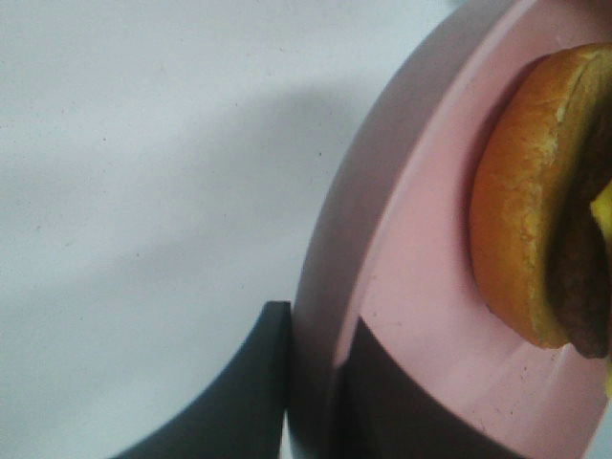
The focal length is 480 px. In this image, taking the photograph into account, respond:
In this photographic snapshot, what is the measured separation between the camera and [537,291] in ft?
0.452

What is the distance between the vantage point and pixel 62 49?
201 mm

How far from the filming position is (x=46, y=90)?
0.201 m

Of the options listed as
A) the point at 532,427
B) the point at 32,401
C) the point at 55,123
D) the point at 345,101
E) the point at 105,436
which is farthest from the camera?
the point at 345,101

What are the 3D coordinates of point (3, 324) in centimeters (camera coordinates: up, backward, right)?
(-5.0, -21.2, -13.3)

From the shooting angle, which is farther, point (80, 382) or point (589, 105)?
point (80, 382)

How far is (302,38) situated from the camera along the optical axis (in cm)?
28.3

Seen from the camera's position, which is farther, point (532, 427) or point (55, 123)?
point (55, 123)

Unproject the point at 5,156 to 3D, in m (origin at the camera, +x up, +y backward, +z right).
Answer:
(0.022, -0.197, -0.123)

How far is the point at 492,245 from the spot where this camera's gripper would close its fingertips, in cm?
6.3

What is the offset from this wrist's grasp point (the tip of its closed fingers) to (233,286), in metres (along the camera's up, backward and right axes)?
(-0.015, -0.173, -0.044)

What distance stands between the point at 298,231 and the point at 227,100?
103 millimetres

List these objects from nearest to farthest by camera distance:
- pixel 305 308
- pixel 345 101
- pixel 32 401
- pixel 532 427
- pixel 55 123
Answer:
1. pixel 305 308
2. pixel 532 427
3. pixel 55 123
4. pixel 32 401
5. pixel 345 101

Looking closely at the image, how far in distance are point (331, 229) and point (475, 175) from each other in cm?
7.2

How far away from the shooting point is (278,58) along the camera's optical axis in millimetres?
275

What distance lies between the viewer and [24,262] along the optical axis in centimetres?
21.2

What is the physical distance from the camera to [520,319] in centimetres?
14.5

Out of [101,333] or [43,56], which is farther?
[101,333]

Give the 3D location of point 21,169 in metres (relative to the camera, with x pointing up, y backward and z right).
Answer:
(0.017, -0.202, -0.119)

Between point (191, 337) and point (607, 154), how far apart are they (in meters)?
0.229

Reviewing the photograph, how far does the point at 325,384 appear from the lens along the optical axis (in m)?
0.087

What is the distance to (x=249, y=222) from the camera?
0.289 meters

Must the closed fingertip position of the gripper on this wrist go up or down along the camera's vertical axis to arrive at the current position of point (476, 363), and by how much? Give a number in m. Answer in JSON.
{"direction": "down", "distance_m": 0.021}

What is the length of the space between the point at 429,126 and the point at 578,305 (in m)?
0.082

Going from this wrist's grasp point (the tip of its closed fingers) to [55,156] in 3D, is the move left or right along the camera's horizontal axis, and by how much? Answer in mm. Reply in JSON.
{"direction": "left", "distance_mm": 109}

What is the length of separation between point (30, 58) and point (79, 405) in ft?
0.551

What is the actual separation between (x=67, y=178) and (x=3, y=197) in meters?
0.026
